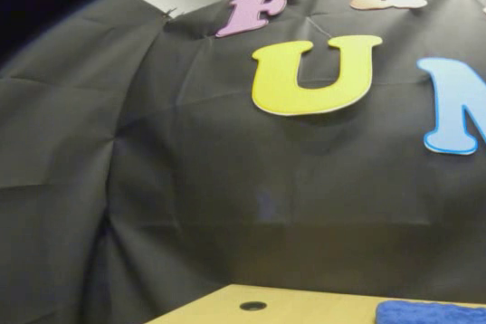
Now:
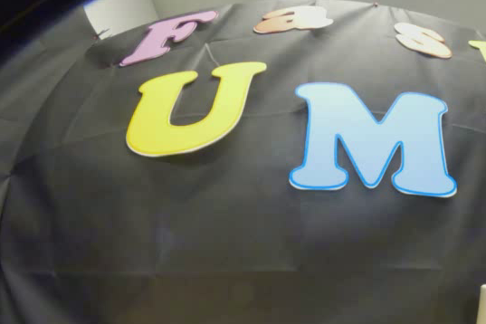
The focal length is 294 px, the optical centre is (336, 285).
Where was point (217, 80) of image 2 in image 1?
[336, 49]
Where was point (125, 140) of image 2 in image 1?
[251, 101]
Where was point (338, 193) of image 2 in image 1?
[469, 158]
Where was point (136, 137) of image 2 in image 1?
[263, 97]
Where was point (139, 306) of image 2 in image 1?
[272, 254]
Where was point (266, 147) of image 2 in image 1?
[396, 113]
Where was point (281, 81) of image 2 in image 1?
[398, 54]
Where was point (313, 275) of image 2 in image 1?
[447, 232]
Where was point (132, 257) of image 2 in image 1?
[267, 208]
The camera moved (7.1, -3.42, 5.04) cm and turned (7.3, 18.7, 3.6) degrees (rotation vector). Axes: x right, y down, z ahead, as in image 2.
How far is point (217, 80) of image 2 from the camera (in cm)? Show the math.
Match in image 1: (336, 49)
Lens distortion: too large to triangulate
Estimated depth ≈ 46.6 cm
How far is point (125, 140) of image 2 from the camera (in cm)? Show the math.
Match in image 1: (251, 101)
Lens distortion: too large to triangulate
Estimated depth ≈ 44.0 cm
